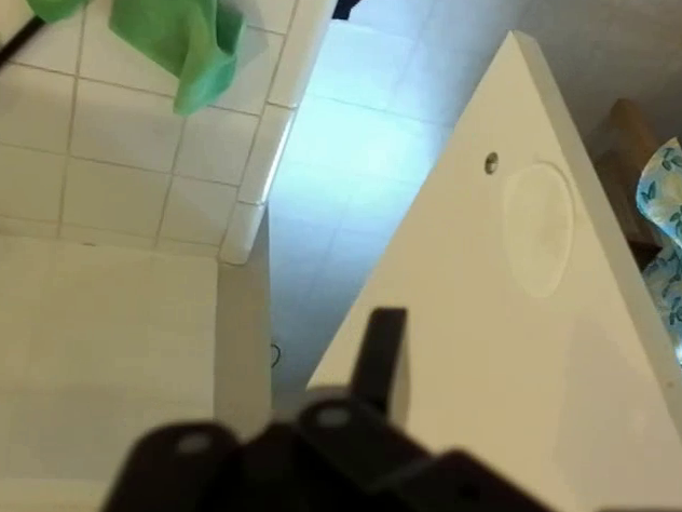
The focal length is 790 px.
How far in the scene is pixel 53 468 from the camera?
2.810 feet

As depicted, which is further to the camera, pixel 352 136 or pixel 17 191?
pixel 352 136

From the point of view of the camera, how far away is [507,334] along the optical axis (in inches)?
11.26

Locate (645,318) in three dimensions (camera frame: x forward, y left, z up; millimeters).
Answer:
(214, -86, -18)

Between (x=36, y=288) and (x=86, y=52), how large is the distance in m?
0.30

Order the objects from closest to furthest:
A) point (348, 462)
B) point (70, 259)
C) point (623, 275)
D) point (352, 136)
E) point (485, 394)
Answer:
1. point (348, 462)
2. point (623, 275)
3. point (485, 394)
4. point (70, 259)
5. point (352, 136)

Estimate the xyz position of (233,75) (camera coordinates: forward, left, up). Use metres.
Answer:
(0.882, 0.112, 0.195)

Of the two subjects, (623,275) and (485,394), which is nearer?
(623,275)

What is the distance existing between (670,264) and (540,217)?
1694mm

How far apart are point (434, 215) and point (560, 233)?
0.13 meters

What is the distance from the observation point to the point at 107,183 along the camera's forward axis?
1.00 metres

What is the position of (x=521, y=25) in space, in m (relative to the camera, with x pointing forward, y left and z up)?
(1.973, -0.462, 0.592)

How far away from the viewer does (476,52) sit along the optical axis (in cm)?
202.7

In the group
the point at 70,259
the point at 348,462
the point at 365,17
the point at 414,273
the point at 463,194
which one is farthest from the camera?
the point at 365,17

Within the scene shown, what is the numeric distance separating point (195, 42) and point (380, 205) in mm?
1621

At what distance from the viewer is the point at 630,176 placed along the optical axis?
210.0 centimetres

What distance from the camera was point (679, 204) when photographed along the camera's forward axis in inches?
67.55

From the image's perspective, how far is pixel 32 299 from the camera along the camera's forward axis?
1.00 meters

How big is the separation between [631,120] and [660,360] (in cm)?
208.3

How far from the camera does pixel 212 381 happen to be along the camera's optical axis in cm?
97.9

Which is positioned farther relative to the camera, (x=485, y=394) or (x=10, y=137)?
(x=10, y=137)

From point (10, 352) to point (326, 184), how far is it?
146.4cm

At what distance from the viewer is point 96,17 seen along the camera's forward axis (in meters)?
0.84
